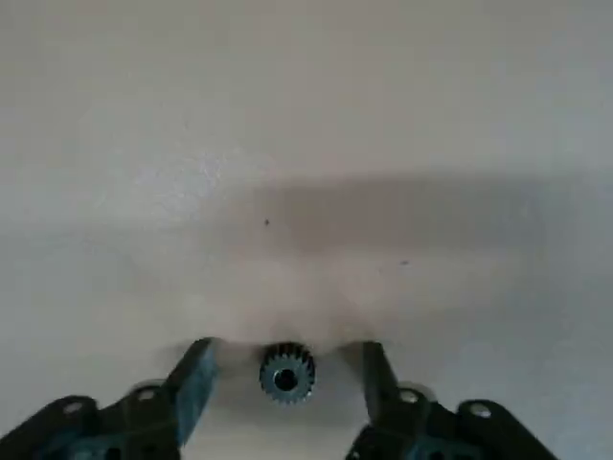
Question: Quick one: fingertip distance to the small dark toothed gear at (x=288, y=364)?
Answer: 1.2 centimetres

